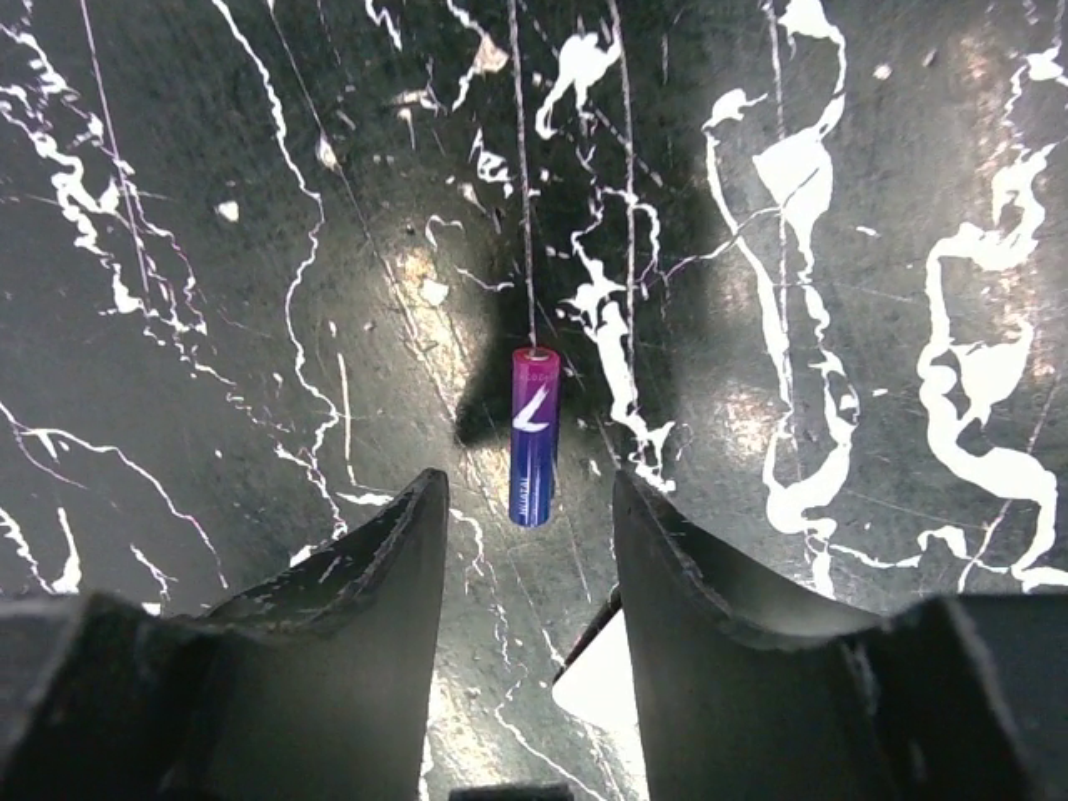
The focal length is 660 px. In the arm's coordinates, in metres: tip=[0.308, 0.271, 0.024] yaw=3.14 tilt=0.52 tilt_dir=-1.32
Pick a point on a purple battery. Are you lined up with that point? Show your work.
Purple battery: pixel (536, 366)
Going straight down, the gripper lands at: (536, 481)
Error right in the image ~ 0.001 m
Error up in the image ~ 0.029 m
Image right, in the arm's axes = (cos(yaw), sin(yaw)) = (cos(3.14), sin(3.14)) = (-1.000, 0.002)
Image up, in the arm's axes = (-sin(yaw), cos(yaw)) = (-0.002, -1.000)
Move = error right * image right + error up * image up = 0.001 * (-1.000, 0.002) + 0.029 * (-0.002, -1.000) = (-0.001, -0.029) m
New position = tip + move = (0.308, 0.271) + (-0.001, -0.029) = (0.307, 0.242) m
Length of the move = sqrt((-0.001)**2 + (-0.029)**2) = 0.029 m
Lined up (within 0.02 m)? 0.029 >= 0.02, so no
